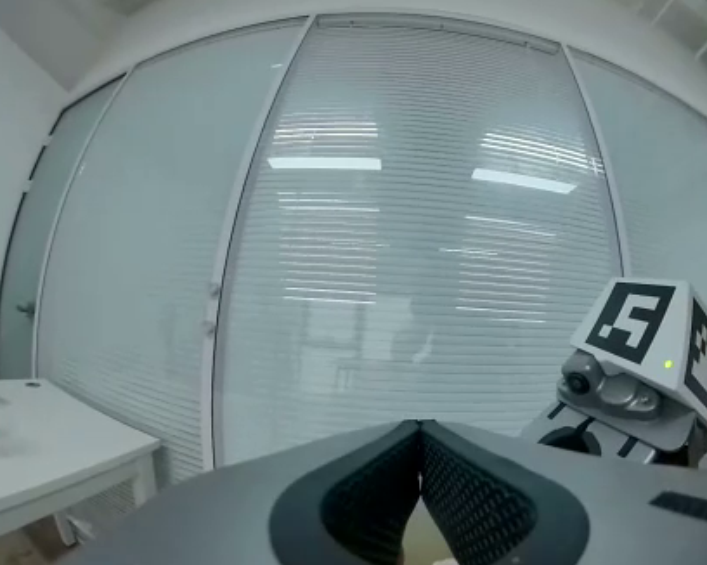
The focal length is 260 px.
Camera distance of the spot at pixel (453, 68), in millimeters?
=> 724
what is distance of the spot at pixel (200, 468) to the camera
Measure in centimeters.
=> 60.5
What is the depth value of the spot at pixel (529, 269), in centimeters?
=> 55.0
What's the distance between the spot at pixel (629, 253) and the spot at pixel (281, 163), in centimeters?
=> 105.5
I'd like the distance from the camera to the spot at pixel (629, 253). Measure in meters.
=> 0.492
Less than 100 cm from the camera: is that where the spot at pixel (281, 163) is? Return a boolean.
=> True
